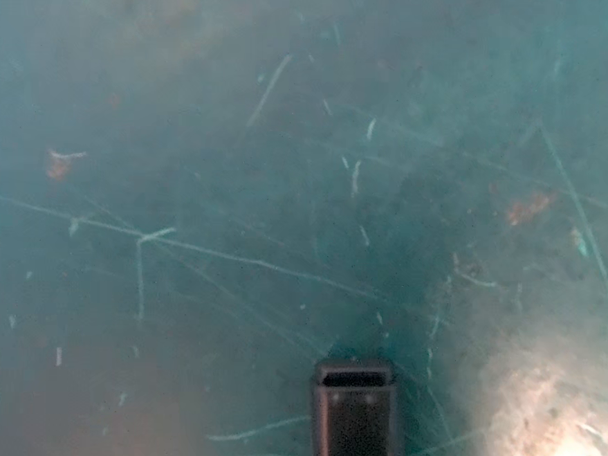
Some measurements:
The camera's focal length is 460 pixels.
Input: Has the point at (346, 117) got more than 3.8 centimetres of space between it and the camera?
A) No
B) Yes
Output: B) Yes
Input: If you stretched a string from the point at (463, 19) straight to the point at (72, 151), how long would it be?
A) 15.7 centimetres
B) 11.2 centimetres
C) 8.0 centimetres
Output: C) 8.0 centimetres
Input: At what distance from the camera does the point at (72, 61) appear?
A) 2.4 centimetres
B) 9.9 centimetres
C) 4.9 centimetres
Output: B) 9.9 centimetres
Input: Depth estimate for the point at (72, 151), please.
A) 10.1 centimetres
B) 18.8 centimetres
Output: A) 10.1 centimetres
Input: What's the camera's distance to the point at (541, 439)?
A) 16.4 centimetres
B) 8.4 centimetres
Output: B) 8.4 centimetres
Input: How much is the distance from the point at (541, 439) to the point at (402, 30)?
A) 7.7 centimetres
B) 3.8 centimetres
Output: A) 7.7 centimetres
Input: Can you tell how far the point at (402, 30) is from the camera?
A) 4.2 centimetres
B) 1.0 centimetres
C) 8.5 centimetres
D) 2.1 centimetres
Output: C) 8.5 centimetres
Input: If I'm looking through this camera, how far away is the point at (463, 19)?
A) 4.1 centimetres
B) 8.2 centimetres
C) 16.4 centimetres
D) 2.1 centimetres
Output: B) 8.2 centimetres
